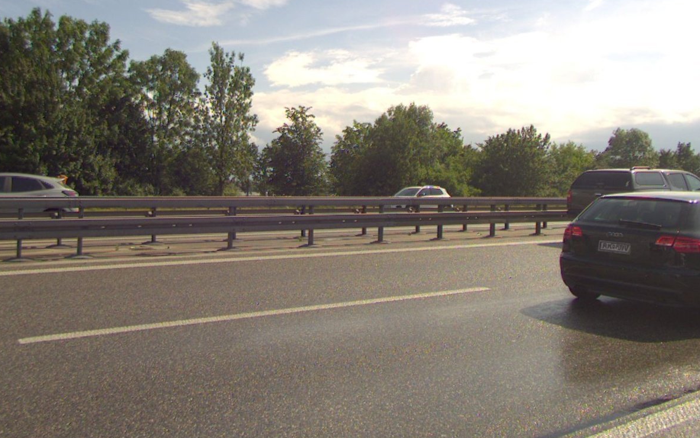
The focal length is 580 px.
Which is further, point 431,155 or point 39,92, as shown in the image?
point 431,155

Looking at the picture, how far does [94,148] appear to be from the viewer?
37004mm

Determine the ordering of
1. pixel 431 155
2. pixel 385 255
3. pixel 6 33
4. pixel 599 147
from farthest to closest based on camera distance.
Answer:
pixel 599 147 > pixel 431 155 > pixel 6 33 > pixel 385 255

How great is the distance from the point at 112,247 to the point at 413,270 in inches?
228

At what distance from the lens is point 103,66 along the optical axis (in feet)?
118

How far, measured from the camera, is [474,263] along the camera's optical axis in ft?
34.0

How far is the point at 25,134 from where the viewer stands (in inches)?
1133

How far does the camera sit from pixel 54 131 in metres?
28.6

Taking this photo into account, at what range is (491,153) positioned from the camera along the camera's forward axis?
2302 inches

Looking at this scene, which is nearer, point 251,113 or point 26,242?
point 26,242

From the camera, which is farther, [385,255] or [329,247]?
[329,247]

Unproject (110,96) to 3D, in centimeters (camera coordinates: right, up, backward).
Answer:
(-1630, 796, -3758)

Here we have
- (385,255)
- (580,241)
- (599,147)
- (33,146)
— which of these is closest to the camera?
(580,241)

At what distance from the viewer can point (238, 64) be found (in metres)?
39.4

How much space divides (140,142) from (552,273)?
35.6 metres

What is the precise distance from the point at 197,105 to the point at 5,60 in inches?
484

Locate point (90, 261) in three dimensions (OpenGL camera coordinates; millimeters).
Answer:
(-4220, -675, -9095)

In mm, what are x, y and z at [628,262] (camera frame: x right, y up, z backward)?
(2918, -429, -6702)

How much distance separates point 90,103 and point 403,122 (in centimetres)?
2464

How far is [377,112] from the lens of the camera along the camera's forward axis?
158ft

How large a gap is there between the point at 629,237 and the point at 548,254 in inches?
36.3

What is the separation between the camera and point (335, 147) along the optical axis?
60.8m

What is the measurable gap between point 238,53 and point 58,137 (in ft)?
47.7
